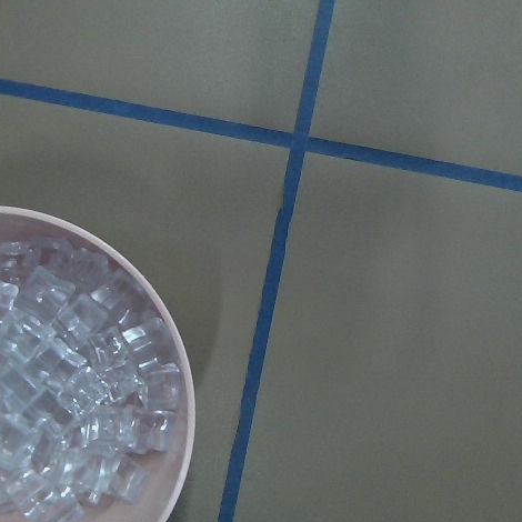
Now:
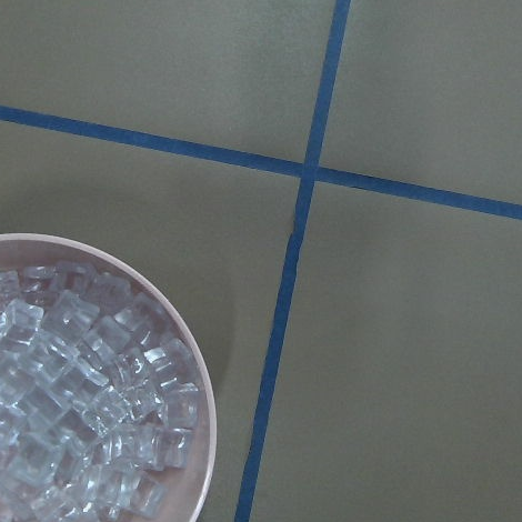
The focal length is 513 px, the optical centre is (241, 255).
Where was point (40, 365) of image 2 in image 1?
[14, 346]
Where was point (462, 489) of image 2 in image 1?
[457, 472]
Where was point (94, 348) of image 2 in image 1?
[70, 327]
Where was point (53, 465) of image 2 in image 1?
[30, 448]
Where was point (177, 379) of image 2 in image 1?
[157, 359]
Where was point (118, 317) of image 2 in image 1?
[95, 294]
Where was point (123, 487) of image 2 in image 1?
[102, 470]
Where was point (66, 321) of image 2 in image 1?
[39, 299]
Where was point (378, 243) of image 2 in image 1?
[371, 218]
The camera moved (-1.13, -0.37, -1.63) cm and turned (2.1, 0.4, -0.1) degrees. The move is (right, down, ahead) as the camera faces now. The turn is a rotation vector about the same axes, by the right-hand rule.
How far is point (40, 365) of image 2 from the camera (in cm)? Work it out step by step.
In image 1: (14, 346)
Lens distortion: small
Corrected for the turn = (14, 346) rotated by (-2.1, -0.4, 0.1) degrees = (8, 365)
Parallax in x = 8 − 40 = -32 px
Pixels from centre = 8 − 241 = -233 px
Depth = (focal length × move right − pixels from centre × move ahead) ÷ parallax = (513 × (-1.13) − (-233) × (-1.63)) ÷ (-32) = (-579.69 − 379.79) ÷ (-32) = -959.48 ÷ (-32) = 30.0 cm
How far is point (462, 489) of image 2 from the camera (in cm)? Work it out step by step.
In image 1: (457, 472)
Lens distortion: small
Corrected for the turn = (457, 472) rotated by (-2.1, -0.4, 0.1) degrees = (456, 494)
Parallax in x = 456 − 462 = -6 px, too small to triangulate
Estimated depth ≈ 35.2 cm
